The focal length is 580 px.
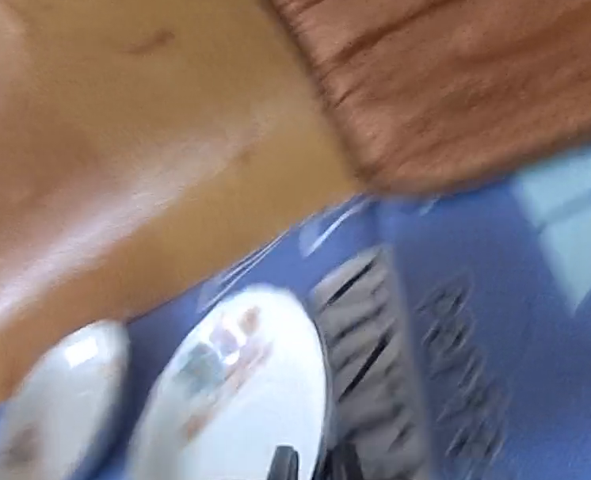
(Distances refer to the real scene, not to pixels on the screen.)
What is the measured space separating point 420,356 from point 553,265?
0.06 metres

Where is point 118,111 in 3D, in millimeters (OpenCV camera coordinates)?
(-102, -76, 328)

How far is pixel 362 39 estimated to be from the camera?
11.29 inches

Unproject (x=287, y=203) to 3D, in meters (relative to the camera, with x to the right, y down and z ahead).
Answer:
(-0.005, -0.021, 0.335)

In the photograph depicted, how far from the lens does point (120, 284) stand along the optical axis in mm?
374

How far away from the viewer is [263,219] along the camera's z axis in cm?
34.0

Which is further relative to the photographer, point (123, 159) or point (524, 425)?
point (123, 159)

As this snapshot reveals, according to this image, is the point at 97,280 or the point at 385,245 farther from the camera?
the point at 97,280

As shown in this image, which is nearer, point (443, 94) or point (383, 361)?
point (383, 361)

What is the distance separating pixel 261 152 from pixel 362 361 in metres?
0.16

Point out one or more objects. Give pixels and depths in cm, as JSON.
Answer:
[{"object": "white flowered plate", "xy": [232, 398], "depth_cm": 19.4}]

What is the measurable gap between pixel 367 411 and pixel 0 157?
10.95 inches

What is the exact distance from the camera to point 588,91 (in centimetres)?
23.4

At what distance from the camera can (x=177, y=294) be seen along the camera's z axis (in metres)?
0.36

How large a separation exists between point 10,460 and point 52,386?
0.05 meters

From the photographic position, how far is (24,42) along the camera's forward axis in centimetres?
29.1

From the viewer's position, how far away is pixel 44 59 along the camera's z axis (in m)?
0.30

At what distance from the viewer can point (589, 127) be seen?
0.726 ft
